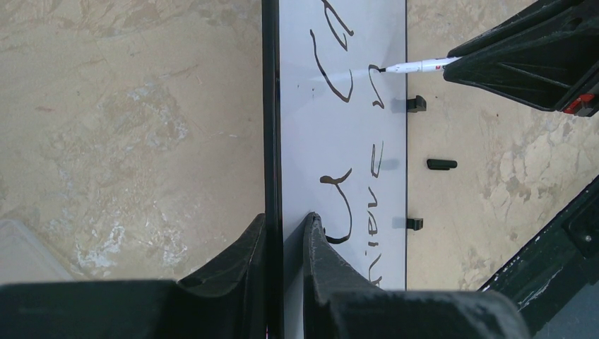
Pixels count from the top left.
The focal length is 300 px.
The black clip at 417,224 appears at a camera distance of 392 mm.
